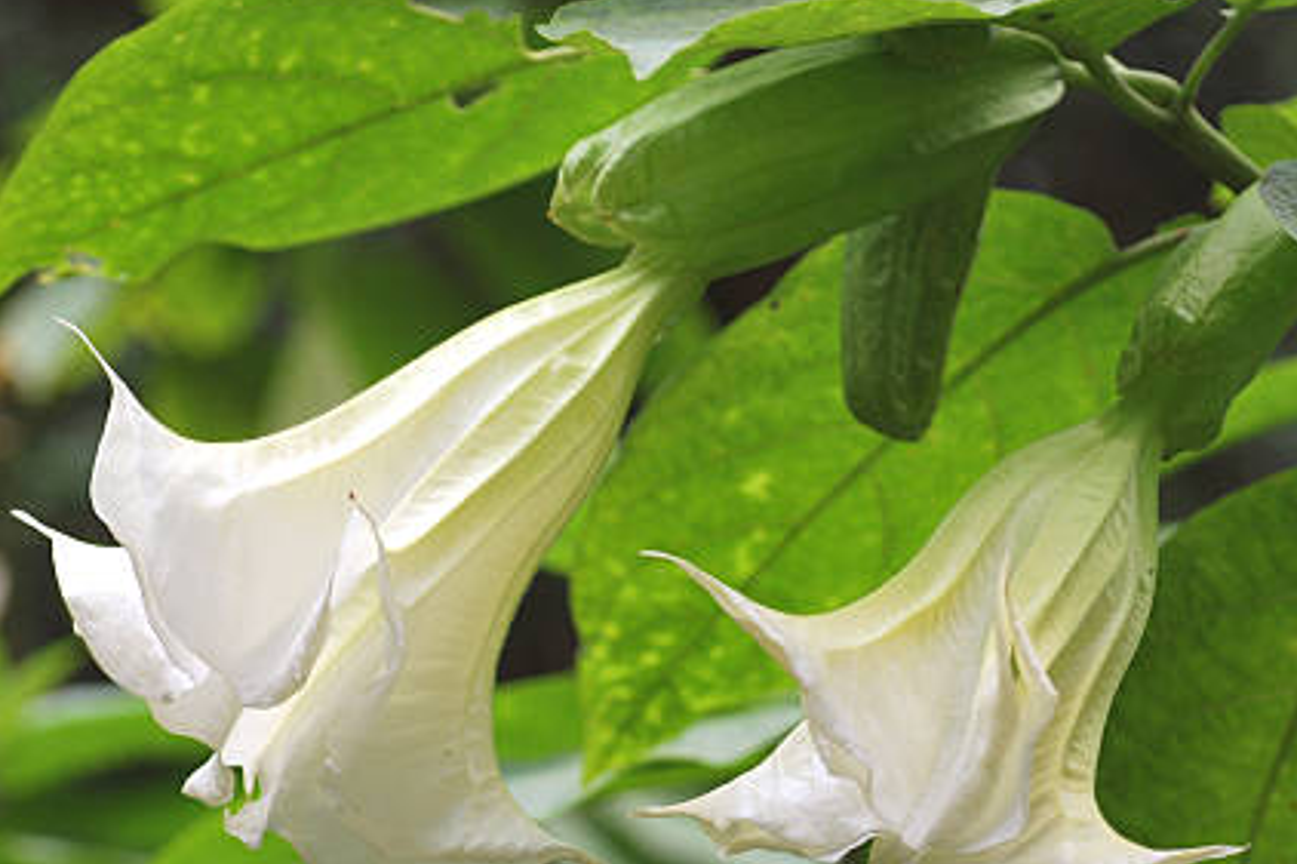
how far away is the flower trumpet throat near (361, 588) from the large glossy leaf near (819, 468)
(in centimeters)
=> About 19.0 centimeters.
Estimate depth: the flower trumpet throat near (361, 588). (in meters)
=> That's 0.518 meters.
